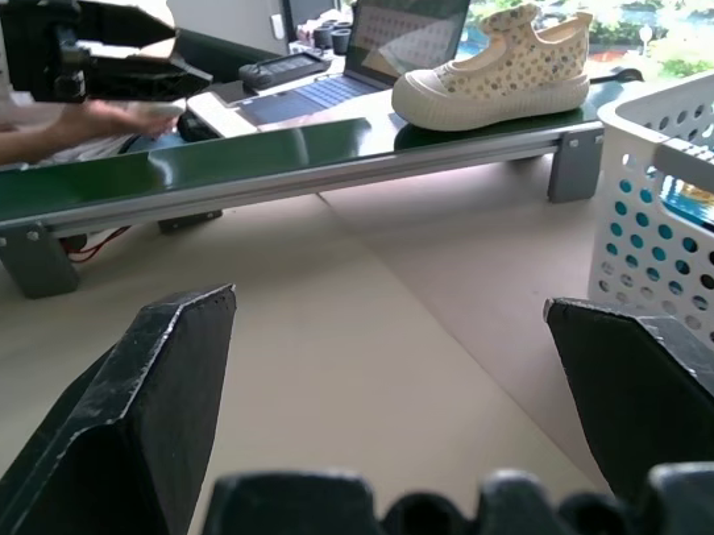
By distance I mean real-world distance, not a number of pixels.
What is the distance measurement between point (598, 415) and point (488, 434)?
7.33 inches

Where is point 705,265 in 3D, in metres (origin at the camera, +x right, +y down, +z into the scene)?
(0.162, -0.001, 0.239)

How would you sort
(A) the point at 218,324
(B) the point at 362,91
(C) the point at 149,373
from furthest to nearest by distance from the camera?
(B) the point at 362,91
(A) the point at 218,324
(C) the point at 149,373

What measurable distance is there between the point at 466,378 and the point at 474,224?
6.40 inches

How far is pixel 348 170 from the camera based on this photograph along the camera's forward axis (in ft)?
1.24

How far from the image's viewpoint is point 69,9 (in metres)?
0.33

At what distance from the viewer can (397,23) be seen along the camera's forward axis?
31.26 inches

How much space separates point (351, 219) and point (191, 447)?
1.205 ft

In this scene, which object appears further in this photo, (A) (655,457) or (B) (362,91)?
(B) (362,91)

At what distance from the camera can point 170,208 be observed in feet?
1.21

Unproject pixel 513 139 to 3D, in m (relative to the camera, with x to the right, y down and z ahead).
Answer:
(0.119, -0.098, 0.399)

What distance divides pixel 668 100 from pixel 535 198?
158 mm

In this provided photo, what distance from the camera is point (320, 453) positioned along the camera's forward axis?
0.26 m

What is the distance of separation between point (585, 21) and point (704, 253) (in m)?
0.23

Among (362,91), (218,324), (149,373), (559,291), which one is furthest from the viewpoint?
(362,91)

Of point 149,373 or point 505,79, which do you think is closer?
point 149,373

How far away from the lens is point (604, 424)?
0.08 m

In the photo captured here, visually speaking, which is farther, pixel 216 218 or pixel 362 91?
pixel 362 91

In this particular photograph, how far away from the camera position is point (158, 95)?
396 millimetres

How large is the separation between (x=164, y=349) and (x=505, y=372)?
0.833 ft

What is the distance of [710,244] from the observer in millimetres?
231

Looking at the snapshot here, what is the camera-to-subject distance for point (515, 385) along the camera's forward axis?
28.3cm

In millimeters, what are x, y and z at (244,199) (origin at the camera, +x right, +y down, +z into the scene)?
(-81, -49, 377)
